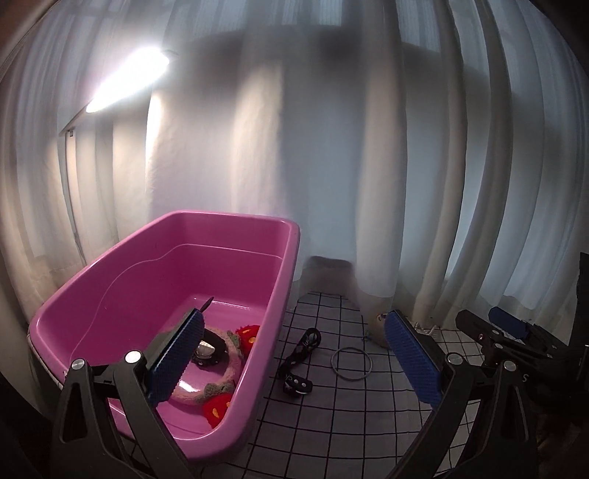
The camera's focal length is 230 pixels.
> Roughly how much farther back than the point at [215, 349] is the point at [313, 347]?
53 millimetres
> Now find how far the point at [327, 243] is from the point at [300, 295].
128 millimetres
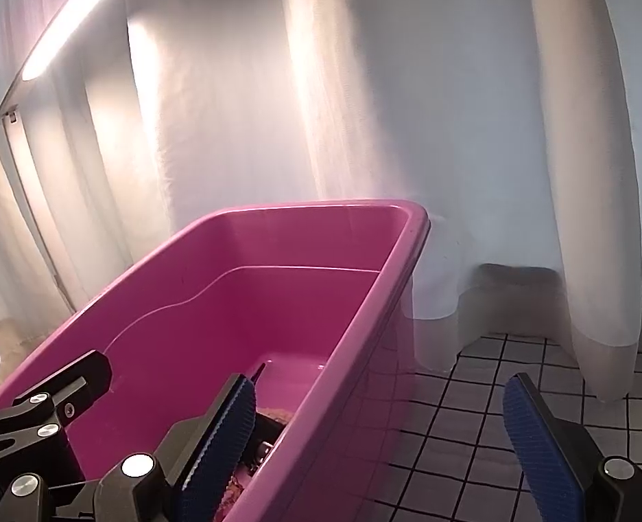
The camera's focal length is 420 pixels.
> Roughly how much farther back than the point at [616, 417] is the point at [75, 246]?
282 millimetres
> Now find how far the point at [71, 214] is from the point at [616, 417].
752 millimetres
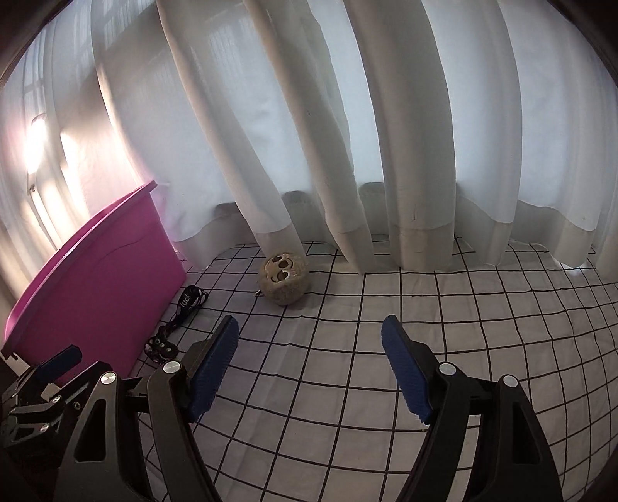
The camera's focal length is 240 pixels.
> Roughly how much farther back than the point at [283, 421] is the point at [205, 241]?
226 millimetres
> Now find how far the point at [489, 120] is from the point at [180, 317].
474 millimetres
